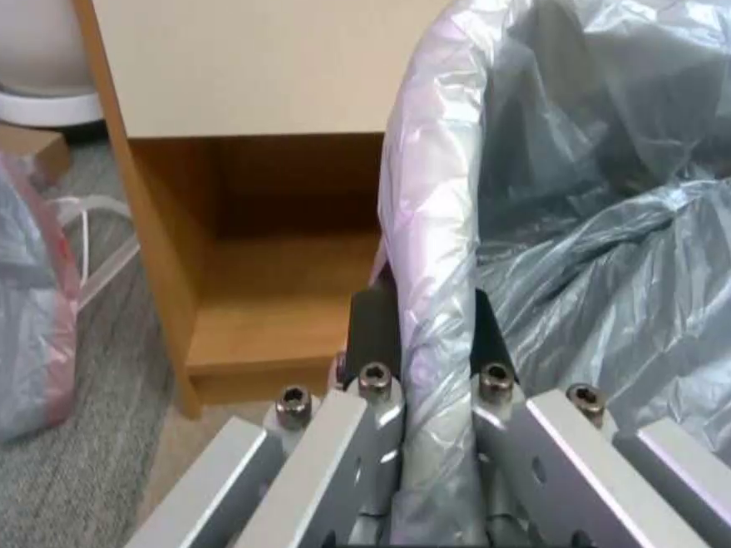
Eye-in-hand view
Question: What's the distance from my viewpoint to point (x=189, y=86)? I need it in millimeters. A rough figure will do.
Answer: 316

Question: Order point (x=264, y=13) and point (x=96, y=132) by distance to the camera: which is closest?
Answer: point (x=264, y=13)

Question: Quick one: depth of point (x=245, y=291)? I need it in millimeters. A rough figure will do.
Answer: 548

Question: Is point (x=298, y=249) farther from the camera than point (x=220, y=319), or is it the other way around?
Answer: point (x=298, y=249)

Question: Estimate how far from the lens point (x=274, y=221) is. I need it in millimeters. A rough figure will do.
Answer: 654

Question: What's the as-the-crow-flies distance from point (x=96, y=132) to point (x=298, y=249)? I need it in millimeters. A rough figure will do.
Answer: 647

Question: what's the real distance point (x=189, y=86) to point (x=220, y=319)
I need it in millimeters. A rough figure will do.
Answer: 253

